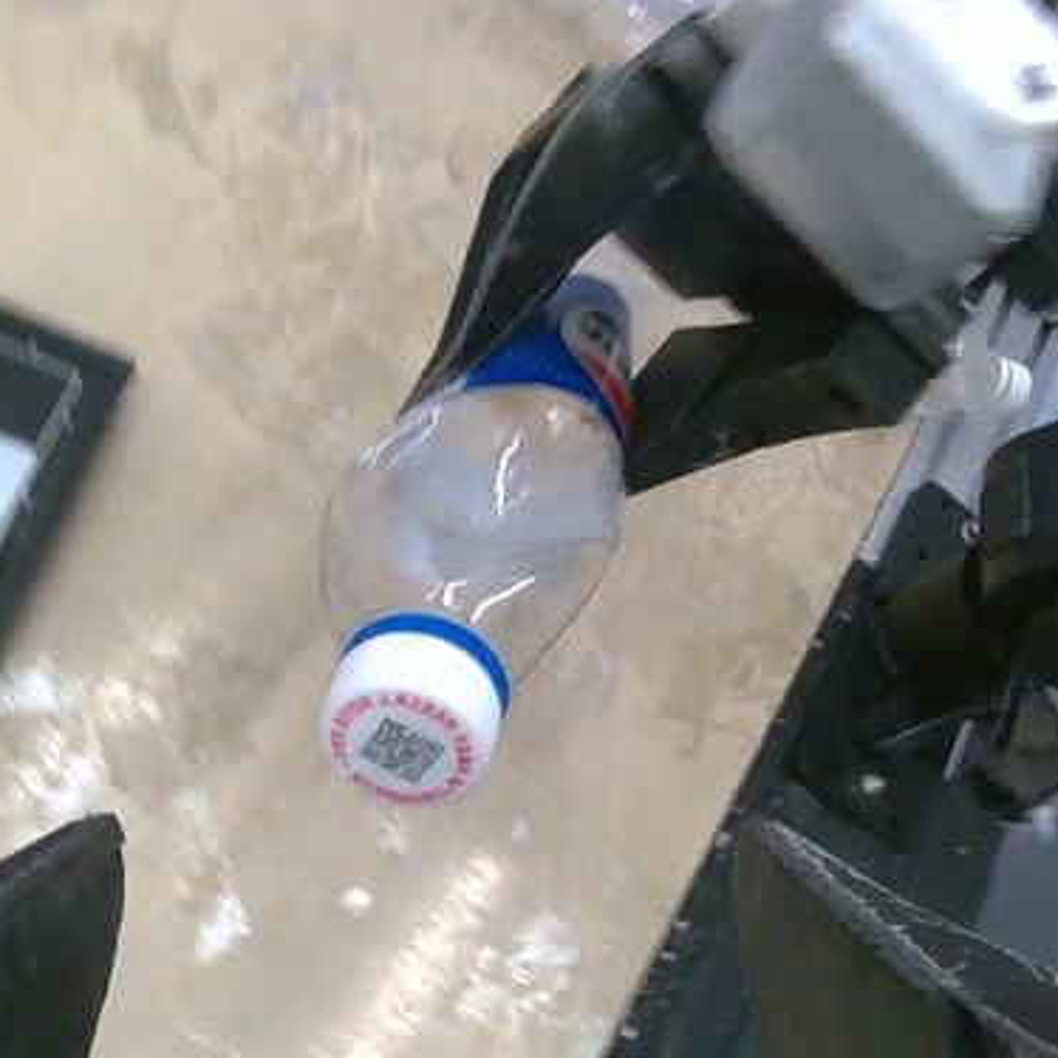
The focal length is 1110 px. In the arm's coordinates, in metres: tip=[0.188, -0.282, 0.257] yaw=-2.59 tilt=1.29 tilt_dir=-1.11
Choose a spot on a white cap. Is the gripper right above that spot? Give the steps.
White cap: at (420, 694)
Where the gripper would land: (210, 1034)
Gap right in the image ≈ 0.003 m
Gap up in the image ≈ 0.028 m
Image right, in the arm's axes = (cos(yaw), sin(yaw)) = (cos(-2.59), sin(-2.59)) = (-0.852, -0.524)
Image up, in the arm's axes = (-sin(yaw), cos(yaw)) = (0.524, -0.852)
Move = gap right · image right + gap up · image up = 0.003 · (-0.852, -0.524) + 0.028 · (0.524, -0.852) = (0.012, -0.025) m
Target = tip + move = (0.188, -0.282) + (0.012, -0.025) = (0.200, -0.307) m
Length of the move = √(0.012² + (-0.025)²) = 0.028 m
Lined up (within 0.02 m)? 0.028 ≥ 0.02, so no
